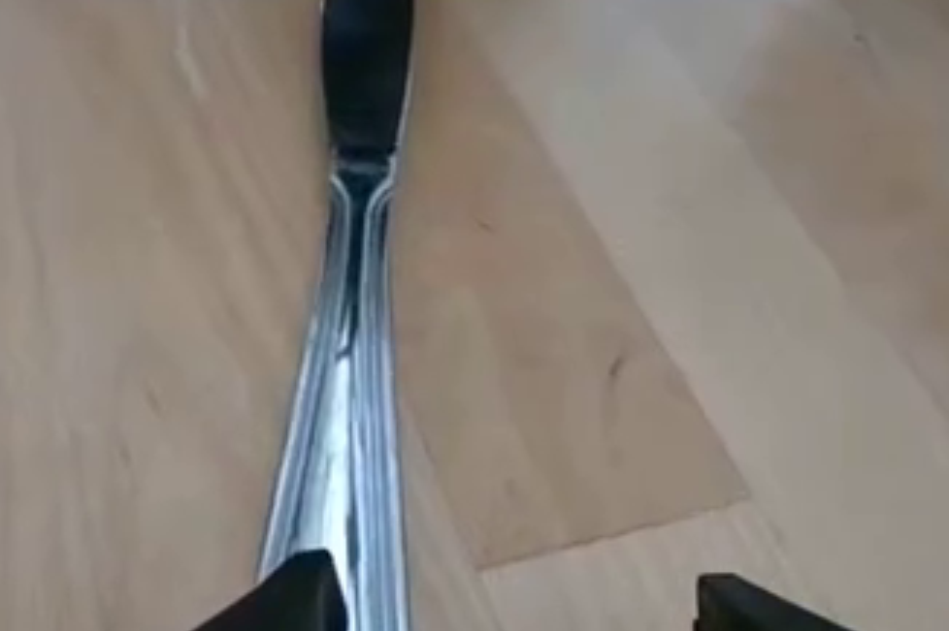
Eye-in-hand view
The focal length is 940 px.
With depth held fixed, what translation aligns the gripper with the blade located at (376, 15)? Reply in plain English.
Answer:
Pointing the fingers straight at the blade located at (376, 15) calls for a shift of 2.0 centimeters left and 6.9 centimeters up.
With depth held fixed, what translation aligns the gripper with the silverware? Reply in plain English.
Answer:
Pointing the fingers straight at the silverware calls for a shift of 2.3 centimeters left and 0.2 centimeters up.
Please report the distance between the lens and the silverware. Reply in plain English.
Answer:
The estimated depth of the silverware from the camera is 13.7 centimeters.
What distance is the blade located at (376, 15) from the camera at? Reply in plain English.
Answer:
The blade located at (376, 15) is at a depth of 18.6 centimeters.
